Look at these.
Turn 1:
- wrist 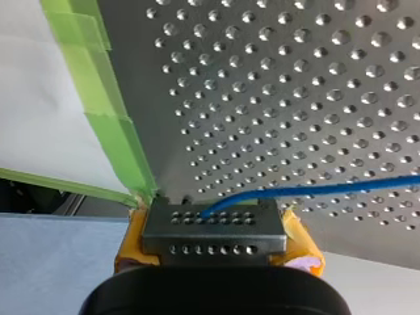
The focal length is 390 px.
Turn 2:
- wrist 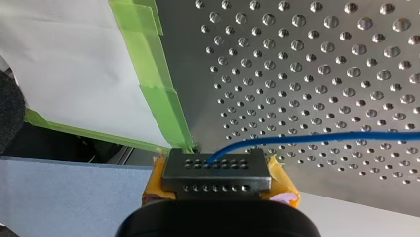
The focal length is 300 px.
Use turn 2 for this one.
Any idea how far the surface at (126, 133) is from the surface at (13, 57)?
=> Around 17.5 cm, point to point.
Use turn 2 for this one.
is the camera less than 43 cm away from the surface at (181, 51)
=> Yes
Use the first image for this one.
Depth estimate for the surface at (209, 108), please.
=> 29.0 cm from the camera.
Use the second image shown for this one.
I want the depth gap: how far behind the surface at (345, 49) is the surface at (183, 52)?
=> 5.5 cm more distance.
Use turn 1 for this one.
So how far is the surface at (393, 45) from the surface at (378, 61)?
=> Just about 1.2 cm.
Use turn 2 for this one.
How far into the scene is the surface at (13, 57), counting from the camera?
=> I'd estimate 39.3 cm.
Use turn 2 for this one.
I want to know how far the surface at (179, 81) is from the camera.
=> Maybe 29.3 cm.
